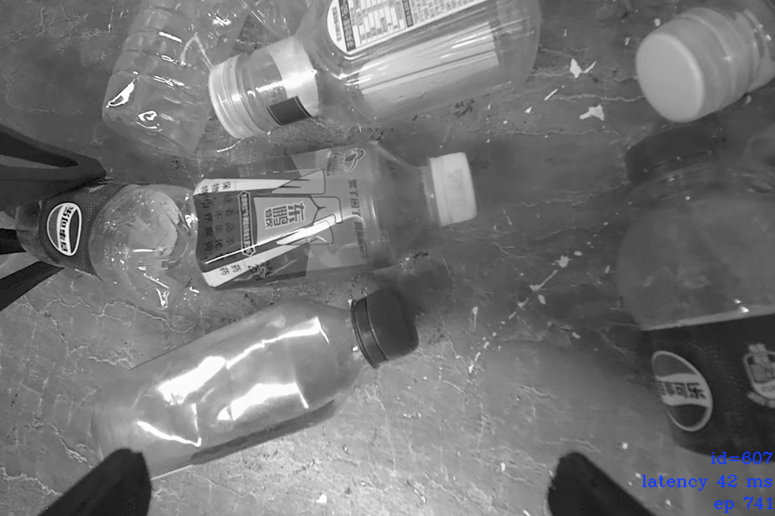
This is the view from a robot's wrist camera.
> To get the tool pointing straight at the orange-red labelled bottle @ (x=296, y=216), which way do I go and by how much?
0.022 m to the left and 0.009 m up.
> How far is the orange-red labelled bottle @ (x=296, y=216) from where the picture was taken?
It's about 0.186 m away.
